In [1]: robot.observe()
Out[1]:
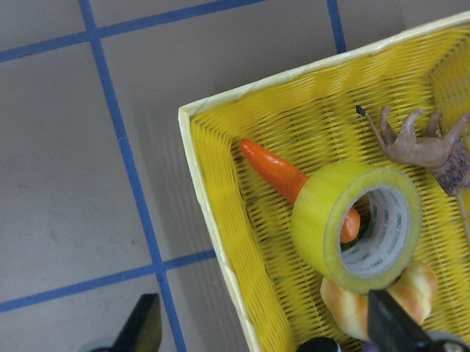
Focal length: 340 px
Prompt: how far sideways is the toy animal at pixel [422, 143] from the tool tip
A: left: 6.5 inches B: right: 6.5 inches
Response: B

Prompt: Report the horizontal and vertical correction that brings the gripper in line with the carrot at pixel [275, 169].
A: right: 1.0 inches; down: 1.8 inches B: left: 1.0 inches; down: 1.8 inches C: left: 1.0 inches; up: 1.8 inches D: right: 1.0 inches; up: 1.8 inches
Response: D

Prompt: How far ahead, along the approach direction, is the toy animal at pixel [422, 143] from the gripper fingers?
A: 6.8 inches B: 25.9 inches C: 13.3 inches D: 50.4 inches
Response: A

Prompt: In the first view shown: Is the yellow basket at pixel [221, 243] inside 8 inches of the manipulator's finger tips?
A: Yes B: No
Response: A

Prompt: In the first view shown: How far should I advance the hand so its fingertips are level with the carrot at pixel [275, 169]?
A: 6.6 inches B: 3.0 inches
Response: A

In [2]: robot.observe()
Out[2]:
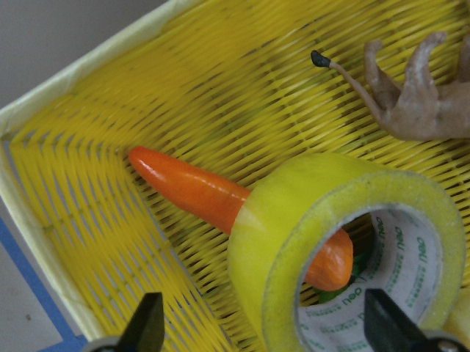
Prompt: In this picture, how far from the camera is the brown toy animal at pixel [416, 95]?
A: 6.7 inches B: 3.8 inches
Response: A

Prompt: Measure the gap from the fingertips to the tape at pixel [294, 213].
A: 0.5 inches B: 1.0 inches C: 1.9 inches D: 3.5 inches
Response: C

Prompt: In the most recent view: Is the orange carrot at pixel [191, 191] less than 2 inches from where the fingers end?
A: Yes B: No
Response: B

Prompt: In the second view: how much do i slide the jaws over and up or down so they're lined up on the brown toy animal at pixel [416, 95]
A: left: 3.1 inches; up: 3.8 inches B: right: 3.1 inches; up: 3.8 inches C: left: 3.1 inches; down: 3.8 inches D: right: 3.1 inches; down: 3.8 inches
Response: B

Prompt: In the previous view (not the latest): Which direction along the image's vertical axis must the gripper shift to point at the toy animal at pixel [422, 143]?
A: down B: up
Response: B

